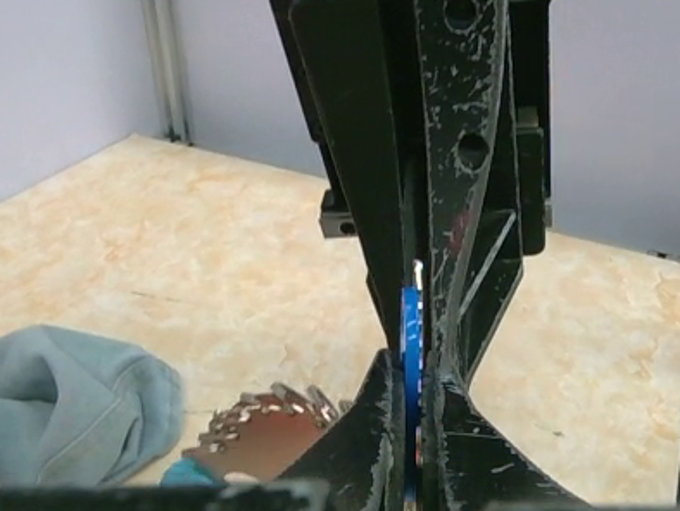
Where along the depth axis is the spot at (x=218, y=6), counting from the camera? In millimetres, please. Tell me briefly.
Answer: I'd say 855 millimeters.
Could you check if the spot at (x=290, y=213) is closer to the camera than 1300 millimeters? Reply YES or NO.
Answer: YES.
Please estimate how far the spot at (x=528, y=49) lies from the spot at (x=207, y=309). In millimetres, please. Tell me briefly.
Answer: I'd say 455 millimeters.
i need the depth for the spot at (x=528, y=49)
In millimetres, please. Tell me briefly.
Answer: That's 189 millimeters.
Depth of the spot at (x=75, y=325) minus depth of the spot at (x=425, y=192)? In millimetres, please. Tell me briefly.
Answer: By about 407 millimeters.
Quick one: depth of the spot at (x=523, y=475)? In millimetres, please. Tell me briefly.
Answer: Estimated at 81 millimeters.
